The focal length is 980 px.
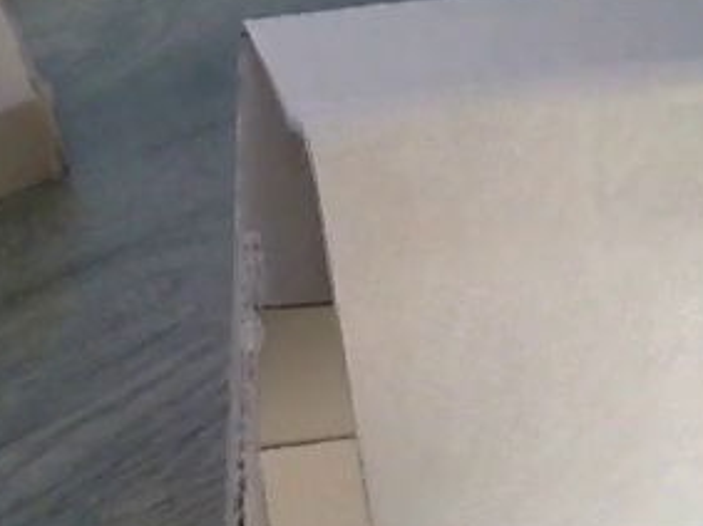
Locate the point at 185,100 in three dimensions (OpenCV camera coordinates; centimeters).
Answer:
(-8.5, -8.1, 49.8)

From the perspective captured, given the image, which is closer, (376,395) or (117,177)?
(376,395)

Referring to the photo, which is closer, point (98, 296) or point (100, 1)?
point (98, 296)

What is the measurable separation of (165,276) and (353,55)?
30.7 cm

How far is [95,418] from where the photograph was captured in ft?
1.359

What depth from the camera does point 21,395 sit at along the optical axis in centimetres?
41.6

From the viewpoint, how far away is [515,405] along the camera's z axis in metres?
0.123

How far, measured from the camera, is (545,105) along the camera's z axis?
0.131 metres

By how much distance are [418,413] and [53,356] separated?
33.8 cm

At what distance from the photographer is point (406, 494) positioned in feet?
0.392

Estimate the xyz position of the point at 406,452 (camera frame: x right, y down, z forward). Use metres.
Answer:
(0.007, 0.024, 0.120)

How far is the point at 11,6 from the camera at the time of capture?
0.518 m

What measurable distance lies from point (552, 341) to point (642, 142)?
1.11 inches

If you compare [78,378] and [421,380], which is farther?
[78,378]

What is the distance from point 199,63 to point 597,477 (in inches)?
16.63

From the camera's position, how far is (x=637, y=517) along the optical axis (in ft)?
0.403

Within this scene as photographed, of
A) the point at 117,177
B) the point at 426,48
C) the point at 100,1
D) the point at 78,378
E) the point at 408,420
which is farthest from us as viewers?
the point at 100,1

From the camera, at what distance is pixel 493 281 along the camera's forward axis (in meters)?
0.126

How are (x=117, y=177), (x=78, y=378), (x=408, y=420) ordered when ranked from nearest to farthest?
(x=408, y=420) → (x=78, y=378) → (x=117, y=177)

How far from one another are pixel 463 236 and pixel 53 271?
13.98 inches

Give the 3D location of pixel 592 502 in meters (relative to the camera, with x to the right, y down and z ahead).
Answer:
(0.030, 0.030, 0.122)

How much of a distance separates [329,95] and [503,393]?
4.6 centimetres

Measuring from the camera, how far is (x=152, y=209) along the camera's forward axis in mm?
467
